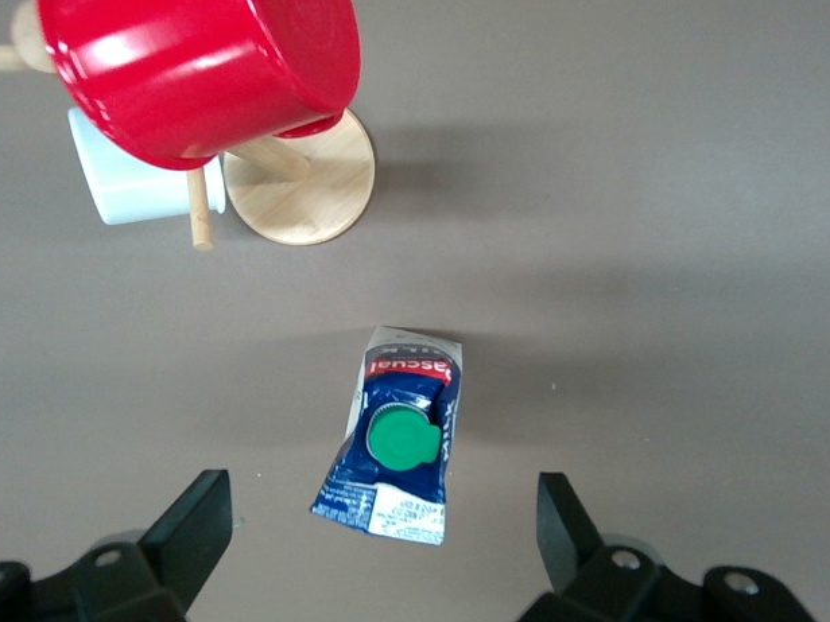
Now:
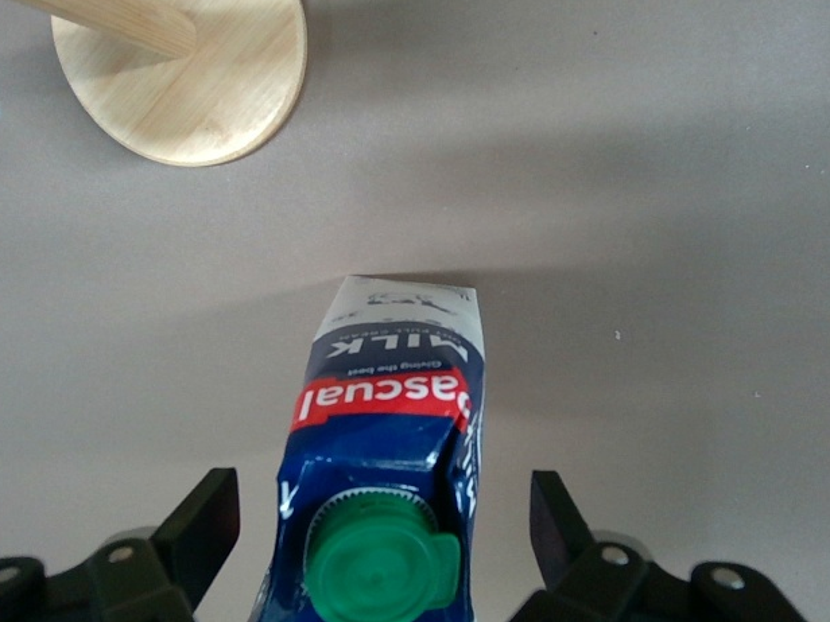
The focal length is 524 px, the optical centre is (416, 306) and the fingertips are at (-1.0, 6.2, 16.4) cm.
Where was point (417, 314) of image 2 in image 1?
[426, 343]
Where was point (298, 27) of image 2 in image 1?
[371, 172]
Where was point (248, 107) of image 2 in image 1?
[333, 213]
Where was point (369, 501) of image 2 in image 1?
[400, 407]
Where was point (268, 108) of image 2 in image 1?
[345, 216]
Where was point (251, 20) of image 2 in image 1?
[343, 166]
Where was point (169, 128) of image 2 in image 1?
[282, 220]
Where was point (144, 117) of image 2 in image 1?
[268, 212]
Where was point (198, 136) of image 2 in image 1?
[299, 227]
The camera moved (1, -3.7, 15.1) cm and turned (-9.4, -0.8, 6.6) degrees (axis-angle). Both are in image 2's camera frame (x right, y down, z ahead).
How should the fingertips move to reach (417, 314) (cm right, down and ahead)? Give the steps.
Same point in image 1: (426, 343)
Lens distortion: small
With the camera's turn undone = (426, 343) rotated by (9.4, 0.8, -6.6) degrees = (433, 255)
Shift in y = 255 - 314 = -59 px
Pixels from centre = 255 - 306 = -51 px
Depth = (focal length * move down - pixels from centre * move ahead) / shift = (524 * (-3.7) - (-51) * 15.1) / (-59) = (-1938.8 - (-770.1)) / (-59) = -1168.7 / (-59) = 19.8 cm
Right of the camera = (x - centre x) * depth / focal length = (417 - 416) * 19.8 / 524 = 0.0 cm
Down from the camera = (y - centre y) * depth / focal length = (314 - 306) * 19.8 / 524 = 0.3 cm
Offset = (right, down, depth) - fingertips = (0.0, 0.3, 19.8) - (-1.0, 6.2, 16.4) = (1.0, -5.9, 3.4) cm
Would the fingertips close on that exact spot? no
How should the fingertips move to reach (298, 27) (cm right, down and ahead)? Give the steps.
Same point in image 1: (371, 172)
Lens distortion: small
With the camera's turn undone = (371, 172) rotated by (9.4, 0.8, -6.6) degrees = (355, 82)
Shift in x = 355 - 298 = 57 px
Pixels from centre = 355 - 416 = -61 px
Depth = (focal length * move right - pixels from centre * move ahead) / shift = (524 * 1 - (-61) * 15.1) / 57 = (524 - (-921.1)) / 57 = 1445.1 / 57 = 25.4 cm
Right of the camera ~ -5.8 cm
Down from the camera ~ -13.7 cm
Offset = (right, down, depth) - fingertips = (-5.8, -13.7, 25.4) - (-1.0, 6.2, 16.4) = (-4.8, -19.9, 9.0) cm
Would the fingertips close on that exact spot? no
